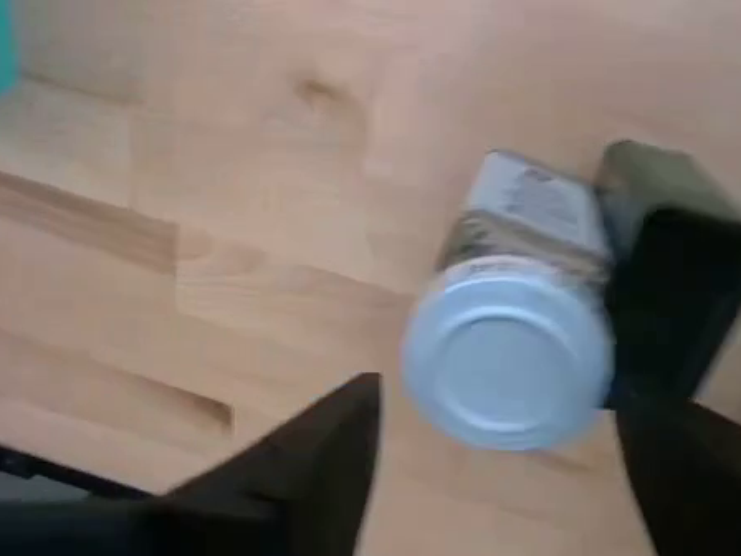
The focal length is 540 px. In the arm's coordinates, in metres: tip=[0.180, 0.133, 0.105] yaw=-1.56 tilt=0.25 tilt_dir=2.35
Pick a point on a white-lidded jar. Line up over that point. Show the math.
White-lidded jar: pixel (506, 364)
Where the gripper would land: (503, 367)
Offset right in the image ≈ 0.001 m
Offset up in the image ≈ 0.001 m
Image right, in the arm's axes = (cos(yaw), sin(yaw)) = (cos(-1.56), sin(-1.56)) = (0.011, -1.000)
Image up, in the arm's axes = (-sin(yaw), cos(yaw)) = (1.000, 0.011)
Move = offset right × image right + offset up × image up = 0.001 × (0.011, -1.000) + 0.001 × (1.000, 0.011) = (0.001, -0.001) m
New position = tip + move = (0.180, 0.133) + (0.001, -0.001) = (0.181, 0.132) m
Length of the move = √(0.001² + (-0.001)²) = 0.001 m
Lined up already (within 0.02 m)? 0.001 < 0.02, so yes
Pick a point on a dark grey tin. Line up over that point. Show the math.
Dark grey tin: pixel (669, 249)
Where the gripper would land: (503, 367)
Offset right in the image ≈ 0.034 m
Offset up in the image ≈ 0.019 m
Image right, in the arm's axes = (cos(yaw), sin(yaw)) = (cos(-1.56), sin(-1.56)) = (0.011, -1.000)
Image up, in the arm's axes = (-sin(yaw), cos(yaw)) = (1.000, 0.011)
Move = offset right × image right + offset up × image up = 0.034 × (0.011, -1.000) + 0.019 × (1.000, 0.011) = (0.019, -0.034) m
New position = tip + move = (0.180, 0.133) + (0.019, -0.034) = (0.199, 0.099) m
Length of the move = √(0.019² + (-0.034)²) = 0.039 m
Lined up already (within 0.02 m)? 0.039 ≥ 0.02, so no
